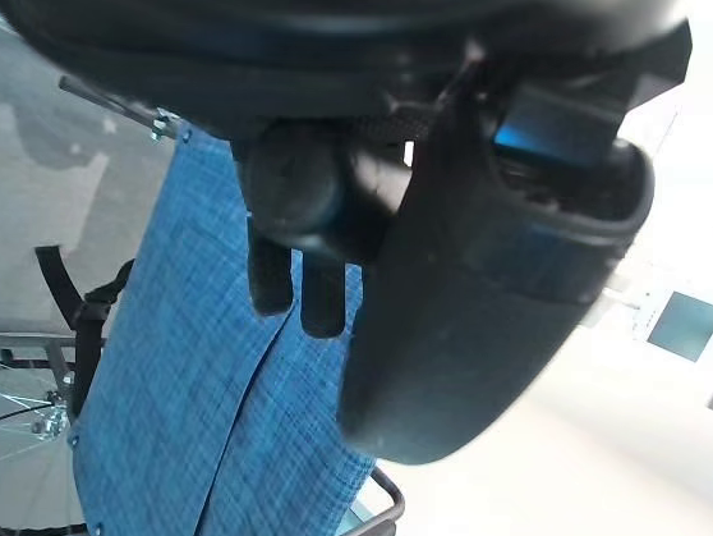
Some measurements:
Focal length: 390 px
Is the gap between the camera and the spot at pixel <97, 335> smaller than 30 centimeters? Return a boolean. False
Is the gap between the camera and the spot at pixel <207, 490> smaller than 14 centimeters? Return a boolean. False
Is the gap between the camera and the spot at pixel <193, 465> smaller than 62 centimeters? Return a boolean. True
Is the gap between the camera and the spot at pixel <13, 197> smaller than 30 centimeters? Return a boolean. False
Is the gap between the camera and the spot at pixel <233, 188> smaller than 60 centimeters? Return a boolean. True
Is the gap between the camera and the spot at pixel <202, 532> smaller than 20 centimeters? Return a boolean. False
